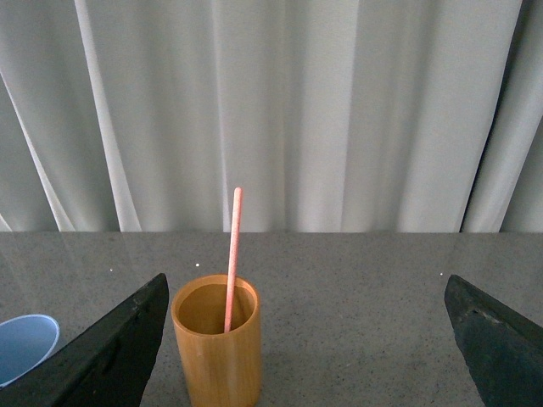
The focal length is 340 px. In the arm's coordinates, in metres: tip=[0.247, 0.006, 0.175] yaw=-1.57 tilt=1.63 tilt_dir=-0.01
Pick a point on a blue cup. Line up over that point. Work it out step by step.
Blue cup: at (29, 337)
Where the gripper would land: below the image
Gap right in the image ≈ -0.252 m
Gap up in the image ≈ 0.158 m
Image right, in the arm's axes = (cos(yaw), sin(yaw)) = (cos(-1.57), sin(-1.57)) = (0.001, -1.000)
Image up, in the arm's axes = (-sin(yaw), cos(yaw)) = (1.000, 0.001)
Move = gap right · image right + gap up · image up = -0.252 · (0.001, -1.000) + 0.158 · (1.000, 0.001) = (0.158, 0.252) m
Goal = tip + move = (0.247, 0.006) + (0.158, 0.252) = (0.405, 0.258) m
Length of the move = √(0.158² + 0.252²) = 0.297 m
Lined up already (within 0.02 m)? 0.297 ≥ 0.02, so no
